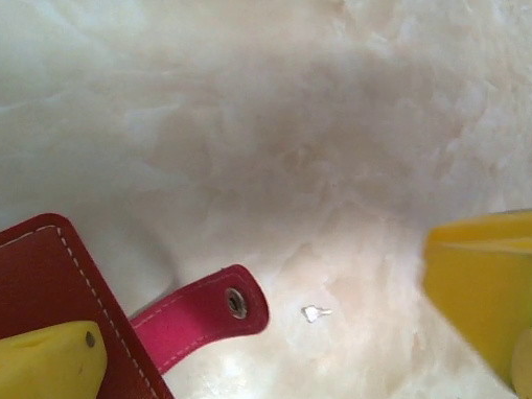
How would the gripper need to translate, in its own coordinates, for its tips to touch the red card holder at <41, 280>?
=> Left by 7.1 cm, then up by 0.4 cm, then forward by 1.8 cm.
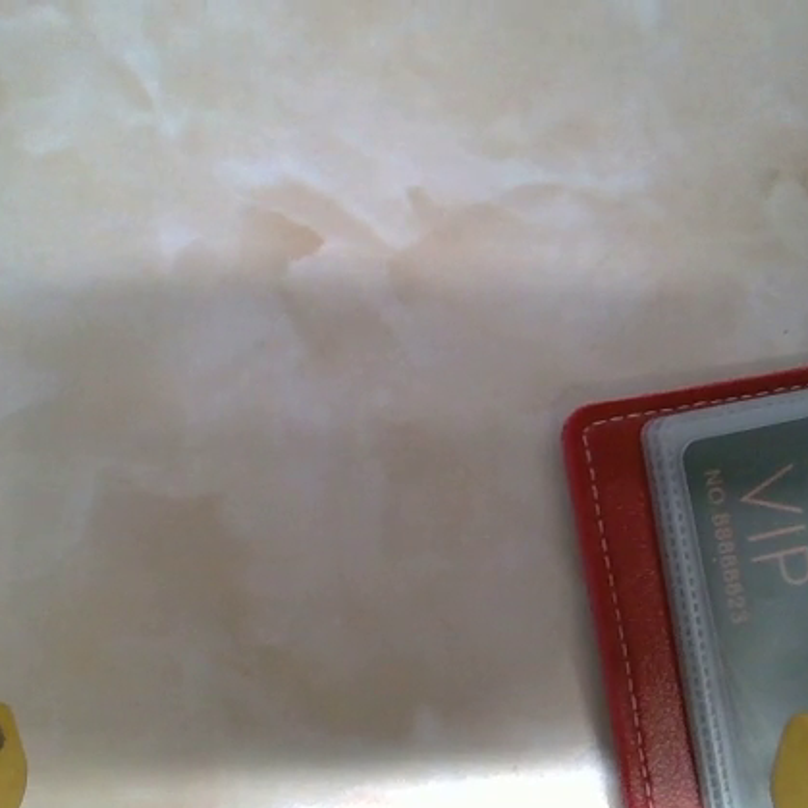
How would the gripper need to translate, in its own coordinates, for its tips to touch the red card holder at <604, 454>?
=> Right by 3.4 cm, then up by 1.9 cm, then forward by 4.5 cm.
